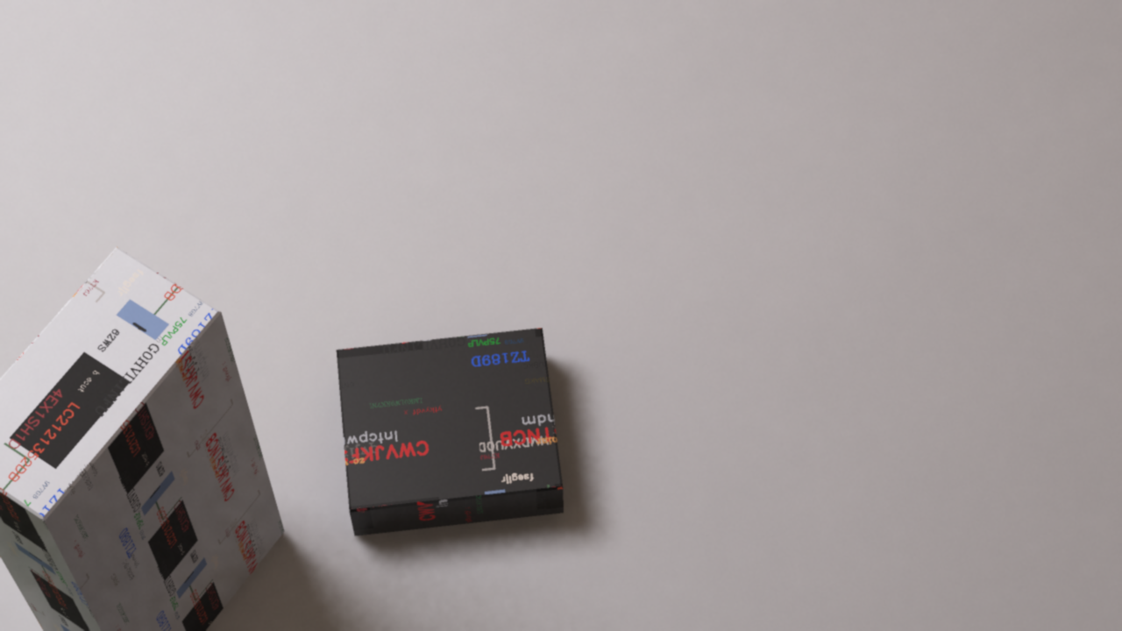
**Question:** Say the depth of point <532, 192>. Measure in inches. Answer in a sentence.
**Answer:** It's about 36.1in away.

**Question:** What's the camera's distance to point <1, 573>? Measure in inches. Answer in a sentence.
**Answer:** The camera is 33.2in from point <1, 573>.

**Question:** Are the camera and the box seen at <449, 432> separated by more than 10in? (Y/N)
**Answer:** Y

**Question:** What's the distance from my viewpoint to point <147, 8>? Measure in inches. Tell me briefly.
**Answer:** Roughly 37.8in.

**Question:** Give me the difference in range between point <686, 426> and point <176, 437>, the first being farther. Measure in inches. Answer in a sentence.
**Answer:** Point <686, 426> is 5.9in farther back.

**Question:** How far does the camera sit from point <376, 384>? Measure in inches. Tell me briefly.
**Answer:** 33.6in from the camera.

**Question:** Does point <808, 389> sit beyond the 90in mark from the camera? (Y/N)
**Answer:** N

